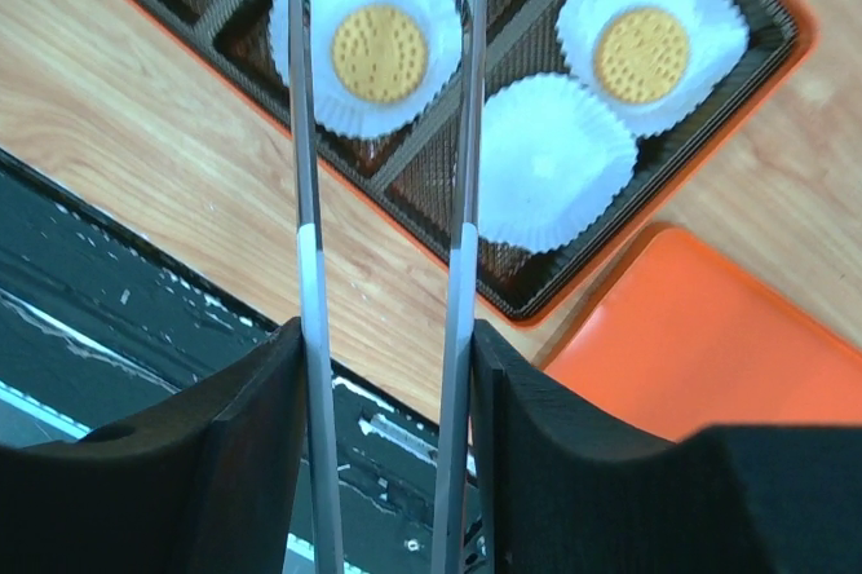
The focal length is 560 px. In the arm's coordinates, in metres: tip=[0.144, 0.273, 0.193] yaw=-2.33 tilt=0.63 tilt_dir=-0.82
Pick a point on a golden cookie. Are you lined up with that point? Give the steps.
Golden cookie: at (381, 49)
Where the gripper would land, going straight down: (389, 221)
Error right in the image ≈ -0.003 m
Error up in the image ≈ 0.092 m
Image right, in the arm's axes = (cos(yaw), sin(yaw)) = (cos(-2.33), sin(-2.33)) = (-0.688, -0.725)
Image up, in the arm's axes = (-sin(yaw), cos(yaw)) = (0.725, -0.688)
Move = error right * image right + error up * image up = -0.003 * (-0.688, -0.725) + 0.092 * (0.725, -0.688) = (0.069, -0.061) m
Goal = tip + move = (0.144, 0.273) + (0.069, -0.061) = (0.213, 0.212) m
Distance to move = sqrt(0.069^2 + (-0.061)^2) = 0.092 m
Lined up (within 0.02 m)? 0.092 >= 0.02, so no
